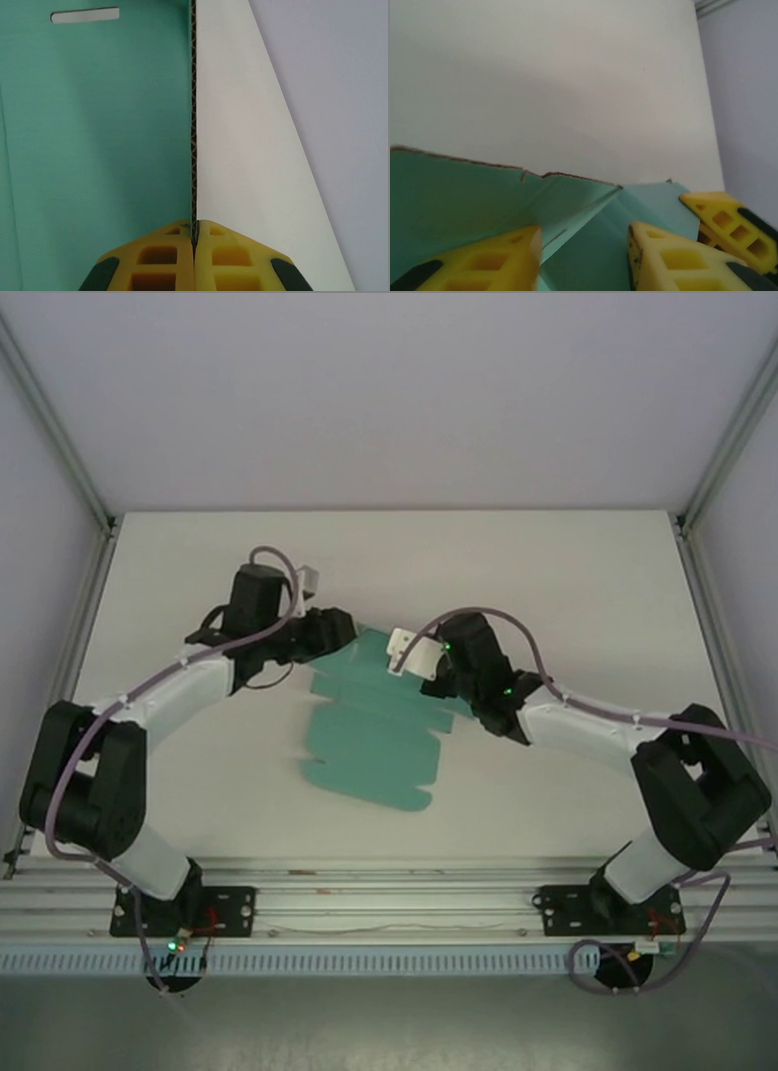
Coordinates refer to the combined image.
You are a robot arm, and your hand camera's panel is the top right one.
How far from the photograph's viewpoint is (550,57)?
27.6cm

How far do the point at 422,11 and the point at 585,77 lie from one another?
180 millimetres

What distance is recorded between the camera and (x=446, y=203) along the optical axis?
60mm

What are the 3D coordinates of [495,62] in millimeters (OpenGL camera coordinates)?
(-83, 78, -228)

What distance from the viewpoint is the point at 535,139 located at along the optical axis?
0.25 meters

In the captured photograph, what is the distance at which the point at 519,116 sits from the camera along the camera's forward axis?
0.24 m

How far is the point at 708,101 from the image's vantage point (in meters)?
0.63

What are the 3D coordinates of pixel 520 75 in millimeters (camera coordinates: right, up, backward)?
(-64, 70, -245)

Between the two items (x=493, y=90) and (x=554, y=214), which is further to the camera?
(x=493, y=90)

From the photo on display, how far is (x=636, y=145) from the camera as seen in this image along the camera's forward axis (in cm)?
37.4

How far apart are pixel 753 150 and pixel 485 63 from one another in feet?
2.16

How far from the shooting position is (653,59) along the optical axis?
45.0 centimetres

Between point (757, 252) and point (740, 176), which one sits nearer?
point (757, 252)

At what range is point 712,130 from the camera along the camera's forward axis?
63.0cm

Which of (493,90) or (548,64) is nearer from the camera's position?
(493,90)

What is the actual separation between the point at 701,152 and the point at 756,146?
0.572 feet

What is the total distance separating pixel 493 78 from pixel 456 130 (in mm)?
59

